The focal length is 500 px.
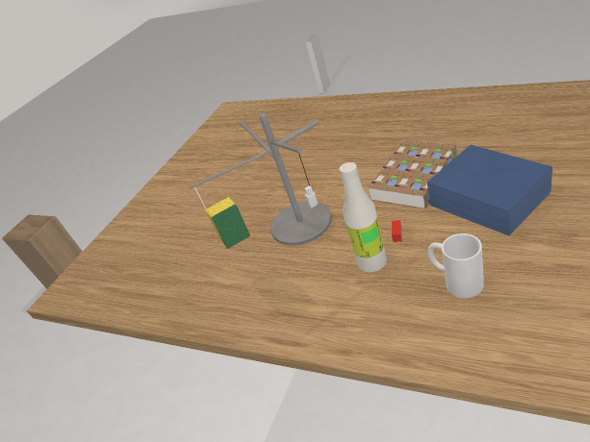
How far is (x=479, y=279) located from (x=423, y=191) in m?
0.277

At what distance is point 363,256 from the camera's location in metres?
0.943

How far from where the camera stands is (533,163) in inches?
38.49

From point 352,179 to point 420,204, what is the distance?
0.917ft

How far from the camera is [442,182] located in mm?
1015

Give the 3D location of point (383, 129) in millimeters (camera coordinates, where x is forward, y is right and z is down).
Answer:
(1367, 245, -254)

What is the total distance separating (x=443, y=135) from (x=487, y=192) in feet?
1.165

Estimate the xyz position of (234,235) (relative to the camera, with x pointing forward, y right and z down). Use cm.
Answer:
(102.2, -12.3, 3.0)

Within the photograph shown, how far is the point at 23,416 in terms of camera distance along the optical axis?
199.5 centimetres

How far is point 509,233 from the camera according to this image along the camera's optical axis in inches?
36.69

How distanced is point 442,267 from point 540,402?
0.282 metres

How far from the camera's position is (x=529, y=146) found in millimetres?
1129

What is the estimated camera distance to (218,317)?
0.992 m

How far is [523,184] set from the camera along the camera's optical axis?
0.941 m

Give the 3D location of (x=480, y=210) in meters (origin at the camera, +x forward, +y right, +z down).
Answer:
(0.956, 0.364, -0.020)

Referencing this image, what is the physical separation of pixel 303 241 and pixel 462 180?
1.173 ft

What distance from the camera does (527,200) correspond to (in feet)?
3.068

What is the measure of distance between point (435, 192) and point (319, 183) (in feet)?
1.071

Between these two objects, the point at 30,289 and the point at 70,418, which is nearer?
the point at 70,418
